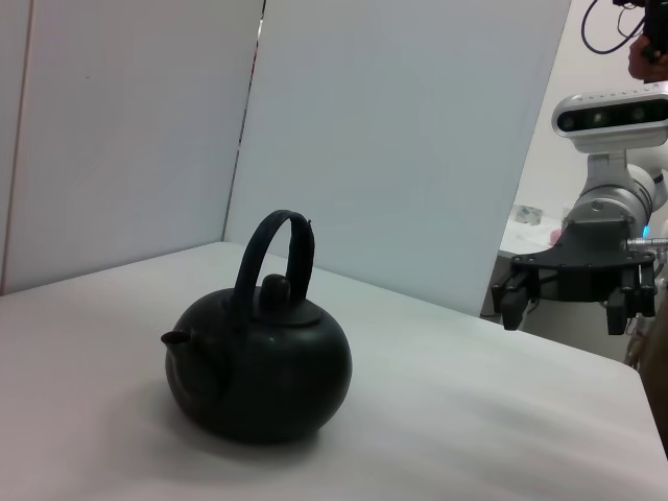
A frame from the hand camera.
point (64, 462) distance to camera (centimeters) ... 37.7
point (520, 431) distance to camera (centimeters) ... 54.4
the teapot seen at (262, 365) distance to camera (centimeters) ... 40.8
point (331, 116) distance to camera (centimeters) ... 89.9
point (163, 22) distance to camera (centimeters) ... 70.8
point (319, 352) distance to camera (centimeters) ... 42.8
